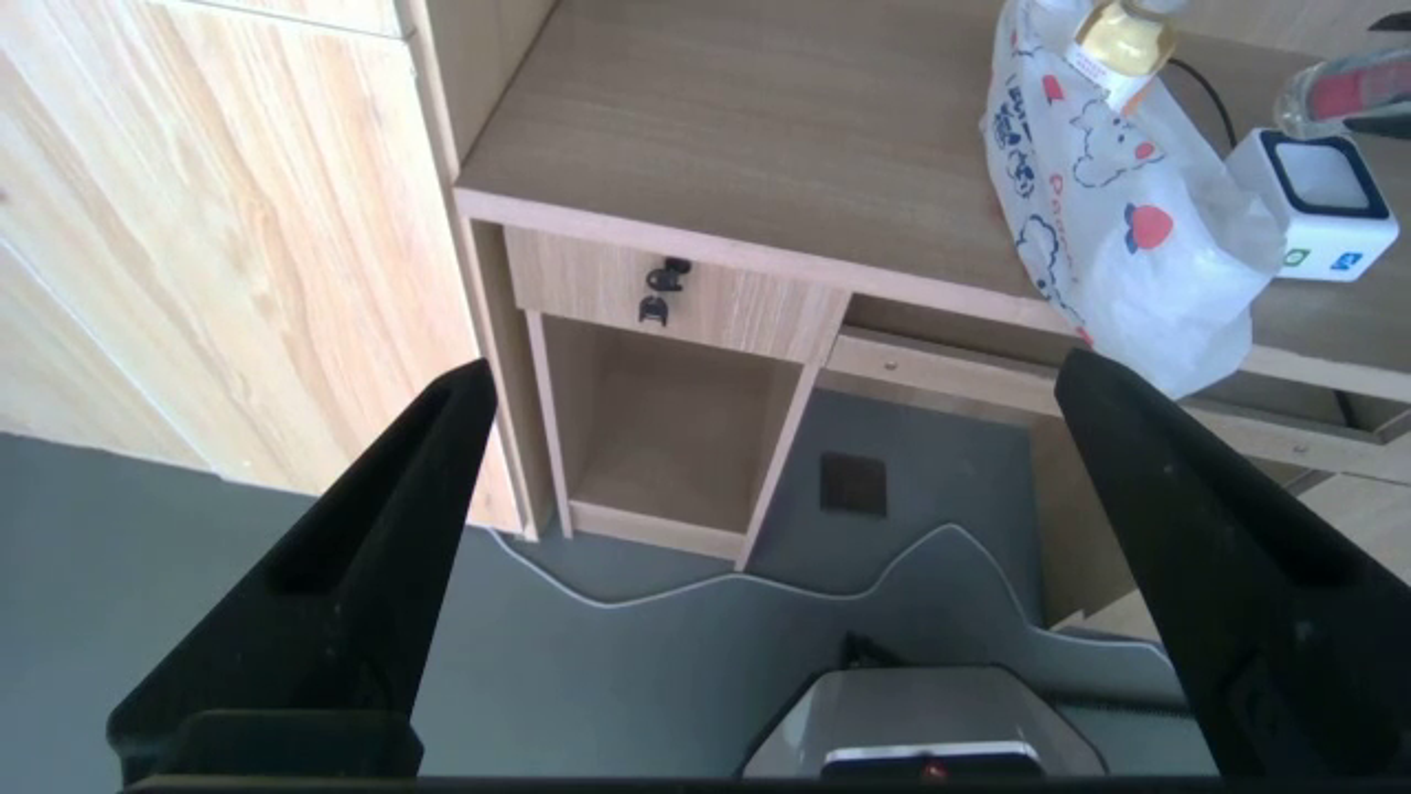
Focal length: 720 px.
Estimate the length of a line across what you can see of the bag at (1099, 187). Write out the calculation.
Physical span ≈ 29.0 cm
Opposite edges: (992, 60), (1243, 357)
Apparent span = √((1243 - 992)² + (357 - 60)²) = 389 px
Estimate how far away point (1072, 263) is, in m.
0.478
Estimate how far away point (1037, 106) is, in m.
0.500
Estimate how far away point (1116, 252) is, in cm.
44.2
